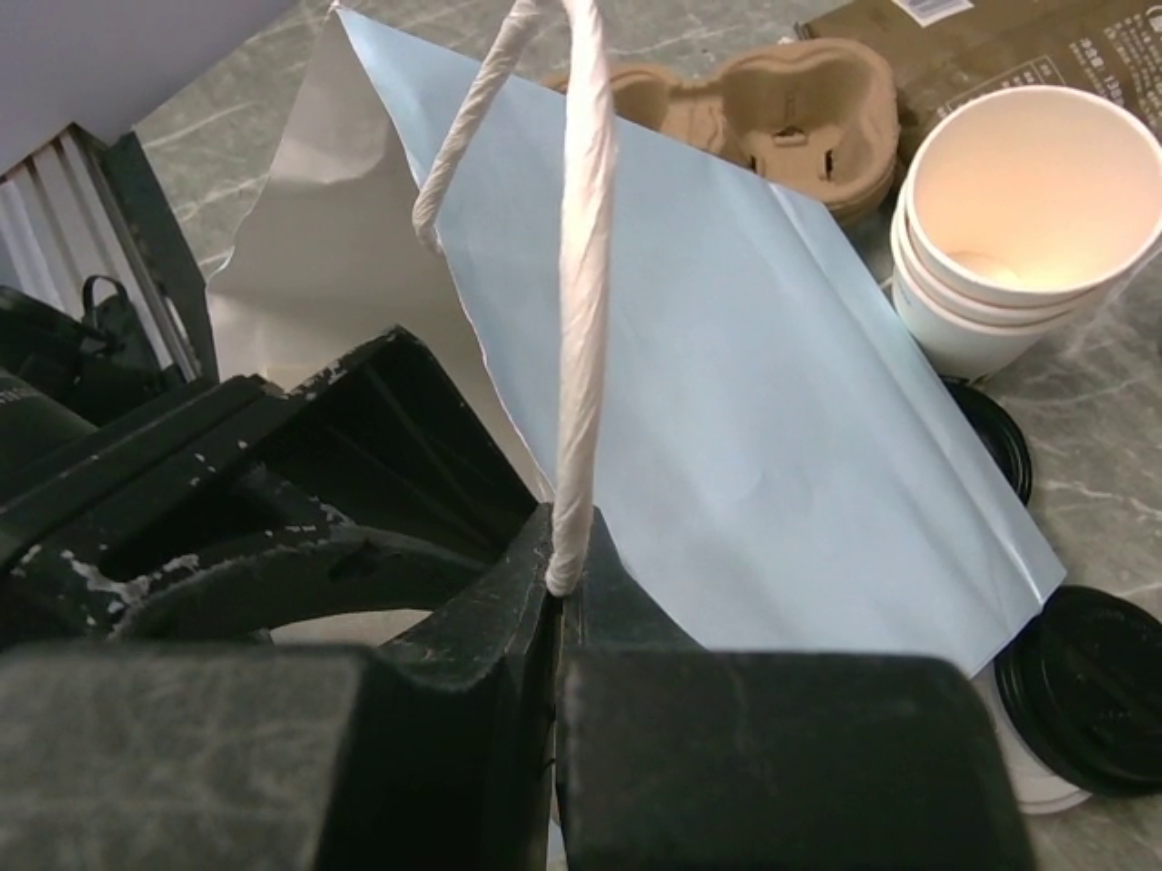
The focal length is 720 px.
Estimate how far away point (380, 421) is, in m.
0.14
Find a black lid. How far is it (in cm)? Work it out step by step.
Position in the image: (1079, 675)
Edges: (1078, 587), (1078, 786)
Apparent span = 786 - 587 = 199 px
Real span ≈ 8.5 cm
Depth = focal length * real span / apparent span = 720 * 8.5 / 199 = 30.8 cm
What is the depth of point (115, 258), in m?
0.57
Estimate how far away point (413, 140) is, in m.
0.16
